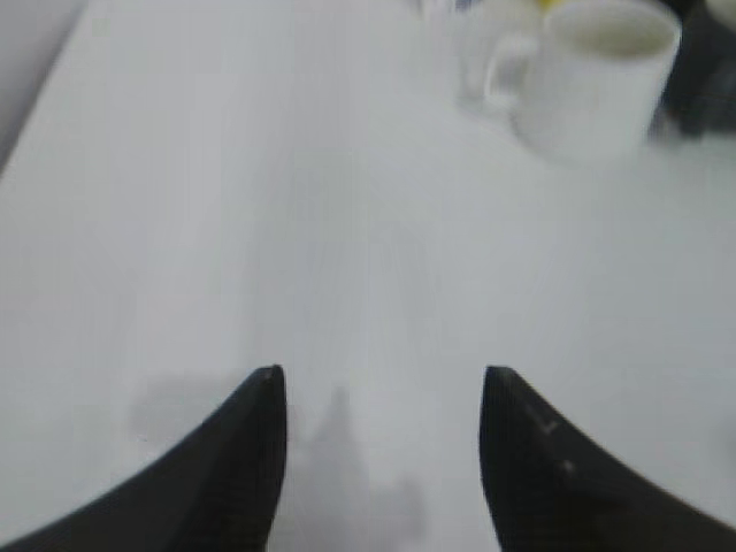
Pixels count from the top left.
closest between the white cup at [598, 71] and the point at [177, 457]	The point at [177, 457]
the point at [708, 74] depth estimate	37.6 centimeters
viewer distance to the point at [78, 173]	41.7 centimeters
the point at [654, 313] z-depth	32.9 centimeters
